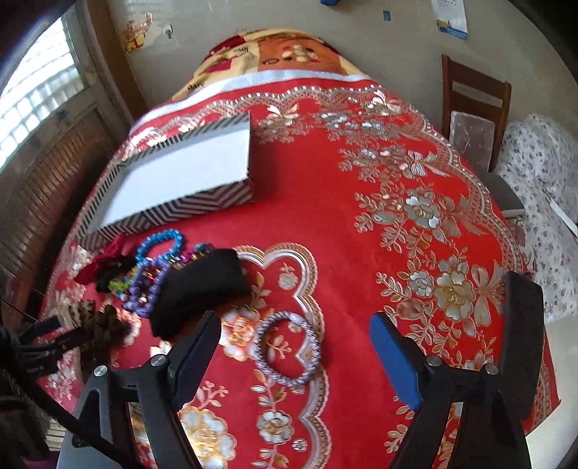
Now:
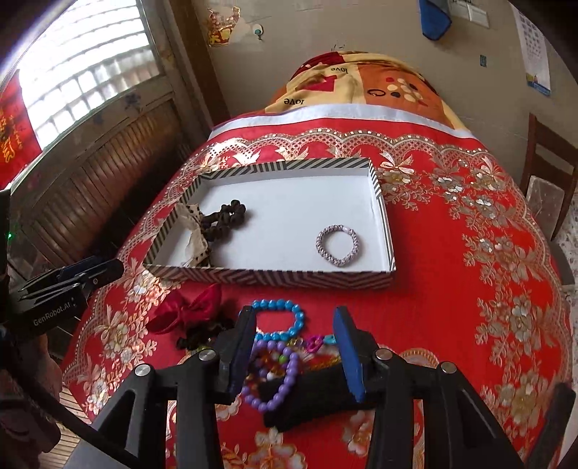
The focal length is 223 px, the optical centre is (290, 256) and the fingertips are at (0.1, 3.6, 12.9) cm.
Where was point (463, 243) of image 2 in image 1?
[340, 155]
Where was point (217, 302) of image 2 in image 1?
[120, 244]
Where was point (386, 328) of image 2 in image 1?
[253, 232]
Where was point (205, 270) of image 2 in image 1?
[113, 224]
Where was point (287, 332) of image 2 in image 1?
[168, 253]
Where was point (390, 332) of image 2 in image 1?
[256, 235]
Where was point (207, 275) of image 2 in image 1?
[116, 230]
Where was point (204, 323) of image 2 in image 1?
[112, 264]
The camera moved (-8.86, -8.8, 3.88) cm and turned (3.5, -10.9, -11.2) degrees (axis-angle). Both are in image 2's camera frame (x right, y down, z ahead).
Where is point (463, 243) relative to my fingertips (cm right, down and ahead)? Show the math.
Same point in image 1: (340, 155)
Lens distortion: too large to triangulate
Estimated depth ≈ 24.1 cm
Right of the camera ≈ 23.9 cm
Down from the camera ≈ -1.8 cm
Offset = (right, down, depth) - fingertips = (23.9, -1.8, 24.1) - (0.1, 3.6, 12.9) = (23.8, -5.4, 11.2) cm
Between the fingers? no
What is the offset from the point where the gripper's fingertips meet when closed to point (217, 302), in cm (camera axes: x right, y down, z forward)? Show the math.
Same point in image 1: (120, 244)
Lens distortion: too large to triangulate
Estimated depth ≈ 22.9 cm
Right of the camera ≈ -7.9 cm
Down from the camera ≈ 5.0 cm
Offset = (right, down, depth) - fingertips = (-7.9, 5.0, 22.9) - (0.1, 3.6, 12.9) = (-8.0, 1.4, 10.0) cm
Between the fingers? no
